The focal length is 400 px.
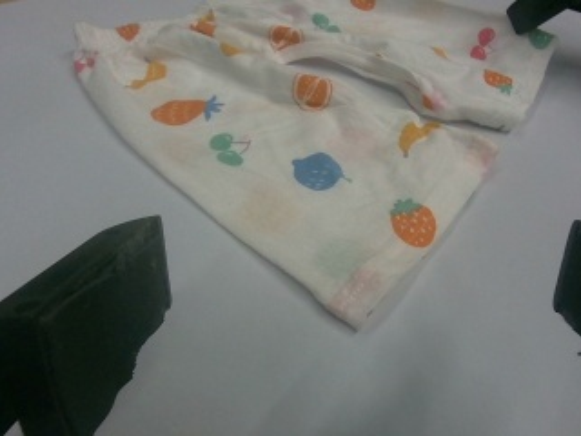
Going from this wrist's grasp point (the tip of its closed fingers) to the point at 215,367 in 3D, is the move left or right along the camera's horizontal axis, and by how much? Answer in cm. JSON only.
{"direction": "left", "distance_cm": 4.7}

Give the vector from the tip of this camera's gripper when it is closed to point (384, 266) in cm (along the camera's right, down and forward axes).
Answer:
(2.4, 1.5, 6.8)

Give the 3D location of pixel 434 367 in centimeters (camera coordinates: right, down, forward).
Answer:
(5.6, 5.8, 14.8)

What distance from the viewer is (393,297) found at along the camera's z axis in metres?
0.169

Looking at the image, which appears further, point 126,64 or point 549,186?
point 126,64

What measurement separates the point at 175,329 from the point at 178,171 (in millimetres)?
92

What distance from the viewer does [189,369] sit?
0.145 m

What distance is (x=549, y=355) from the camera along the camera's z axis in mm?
153

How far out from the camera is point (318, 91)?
0.258 meters

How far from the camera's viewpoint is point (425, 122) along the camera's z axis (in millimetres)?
263

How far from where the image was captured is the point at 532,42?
31.2cm

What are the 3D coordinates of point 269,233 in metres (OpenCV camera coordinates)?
(-0.009, 0.007, 0.190)

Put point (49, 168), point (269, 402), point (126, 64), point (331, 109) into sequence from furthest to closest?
point (126, 64) → point (331, 109) → point (49, 168) → point (269, 402)

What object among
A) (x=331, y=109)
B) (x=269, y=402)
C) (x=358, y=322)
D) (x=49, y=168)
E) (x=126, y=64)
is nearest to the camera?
(x=269, y=402)

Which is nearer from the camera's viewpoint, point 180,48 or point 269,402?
point 269,402

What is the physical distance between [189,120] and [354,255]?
5.33 inches

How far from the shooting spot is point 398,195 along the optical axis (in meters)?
0.213

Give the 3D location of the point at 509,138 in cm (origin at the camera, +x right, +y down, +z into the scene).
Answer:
(15.2, -5.5, 26.0)

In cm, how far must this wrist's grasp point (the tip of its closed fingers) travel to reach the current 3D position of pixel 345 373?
6.0

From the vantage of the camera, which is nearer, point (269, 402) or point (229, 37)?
point (269, 402)

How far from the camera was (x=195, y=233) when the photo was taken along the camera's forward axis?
188 mm

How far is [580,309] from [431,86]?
0.234 m

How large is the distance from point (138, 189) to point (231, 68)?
0.119 meters

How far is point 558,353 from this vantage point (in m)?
0.154

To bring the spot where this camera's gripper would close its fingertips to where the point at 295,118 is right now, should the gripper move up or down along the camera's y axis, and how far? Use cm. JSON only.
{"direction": "up", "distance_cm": 7.2}

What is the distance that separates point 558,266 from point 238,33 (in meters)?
0.265

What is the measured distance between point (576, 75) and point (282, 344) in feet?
1.227
